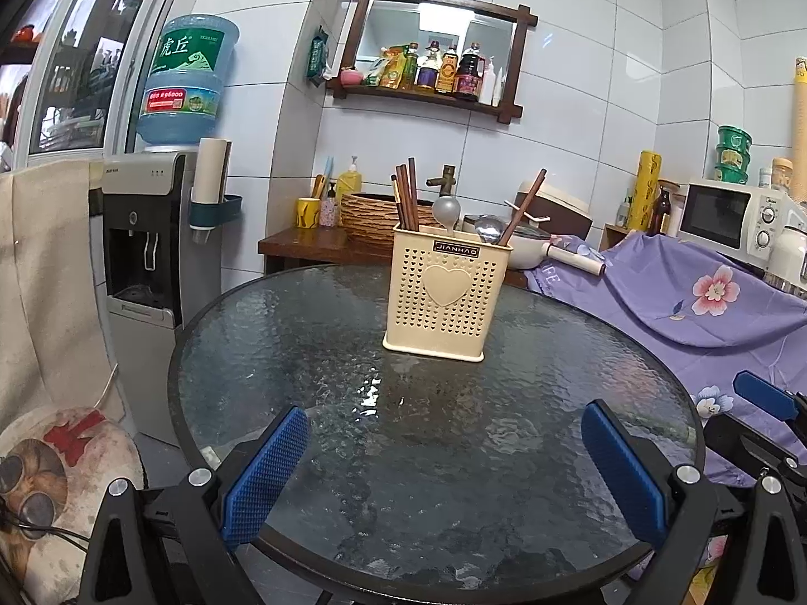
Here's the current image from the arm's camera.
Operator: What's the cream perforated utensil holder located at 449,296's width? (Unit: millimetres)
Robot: 129
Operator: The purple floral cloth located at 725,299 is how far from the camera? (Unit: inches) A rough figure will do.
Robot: 27
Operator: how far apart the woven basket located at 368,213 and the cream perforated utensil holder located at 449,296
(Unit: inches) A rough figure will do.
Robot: 24
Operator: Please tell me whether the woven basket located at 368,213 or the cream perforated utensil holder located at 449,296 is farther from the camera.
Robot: woven basket
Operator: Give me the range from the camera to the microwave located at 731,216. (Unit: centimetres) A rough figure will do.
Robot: 78
